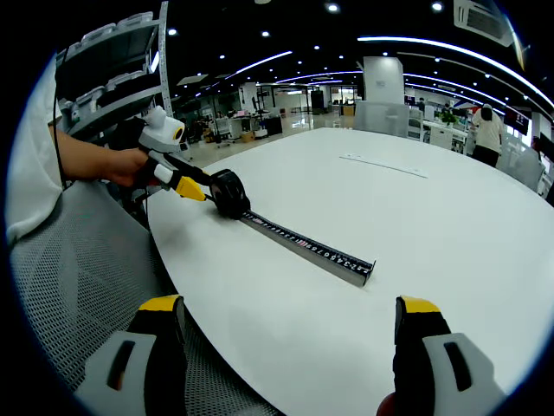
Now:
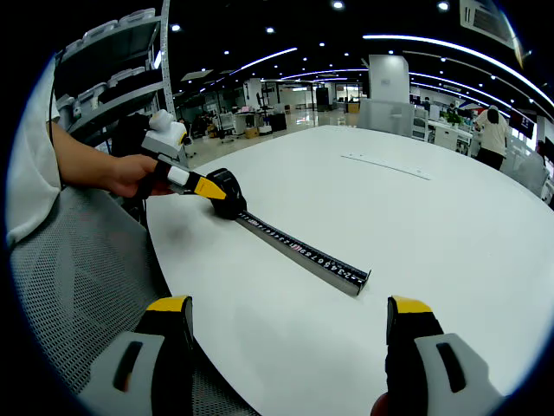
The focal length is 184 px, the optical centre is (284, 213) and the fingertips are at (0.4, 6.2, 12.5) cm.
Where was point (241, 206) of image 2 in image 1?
[245, 206]
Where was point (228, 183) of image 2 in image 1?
[232, 183]
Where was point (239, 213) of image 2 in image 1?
[243, 213]
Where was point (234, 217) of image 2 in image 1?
[238, 216]
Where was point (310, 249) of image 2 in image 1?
[315, 244]
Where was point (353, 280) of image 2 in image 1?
[358, 271]
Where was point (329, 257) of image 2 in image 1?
[334, 251]
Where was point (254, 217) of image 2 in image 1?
[258, 216]
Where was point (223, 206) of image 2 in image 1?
[228, 206]
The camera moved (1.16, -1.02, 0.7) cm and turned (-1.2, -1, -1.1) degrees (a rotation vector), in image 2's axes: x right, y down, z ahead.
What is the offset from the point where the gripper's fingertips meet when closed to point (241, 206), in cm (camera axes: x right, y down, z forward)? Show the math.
Match in image 1: (245, 206)
Lens distortion: small
With the camera's turn undone = (245, 206) rotated by (1.2, 1, 1.1) degrees = (248, 201)
Shift in x = 248 - 241 = 7 px, too small to triangulate
Depth by eye ≈ 33.2 cm
Right of the camera ≈ -8.1 cm
Down from the camera ≈ -1.2 cm
Offset = (right, down, depth) - fingertips = (-8.1, -1.2, 33.2) - (0.4, 6.2, 12.5) = (-8.5, -7.4, 20.7) cm
If I closed now, would that point be between the fingertips? no
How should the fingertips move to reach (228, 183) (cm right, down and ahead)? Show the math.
Match in image 1: (232, 183)
Lens distortion: small
With the camera's turn undone = (232, 183) rotated by (1.2, 1, 1.1) degrees = (236, 178)
Shift in x = 236 - 228 = 8 px, too small to triangulate
Depth by eye ≈ 31.8 cm
Right of the camera ≈ -10.2 cm
Down from the camera ≈ -5.4 cm
Offset = (right, down, depth) - fingertips = (-10.2, -5.4, 31.8) - (0.4, 6.2, 12.5) = (-10.6, -11.6, 19.3) cm
If I closed now, would that point be between the fingertips? no
